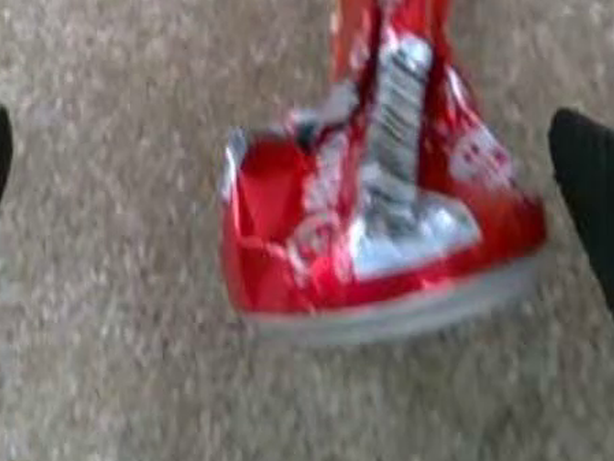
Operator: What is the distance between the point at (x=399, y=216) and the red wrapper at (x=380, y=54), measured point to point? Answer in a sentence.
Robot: The vector from the point at (x=399, y=216) to the red wrapper at (x=380, y=54) has a length of 2.4 centimeters.
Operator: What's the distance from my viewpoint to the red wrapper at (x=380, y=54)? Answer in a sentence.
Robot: The distance from the camera to the red wrapper at (x=380, y=54) is 12.3 centimeters.
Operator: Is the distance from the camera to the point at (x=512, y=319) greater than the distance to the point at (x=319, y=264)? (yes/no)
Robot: Yes
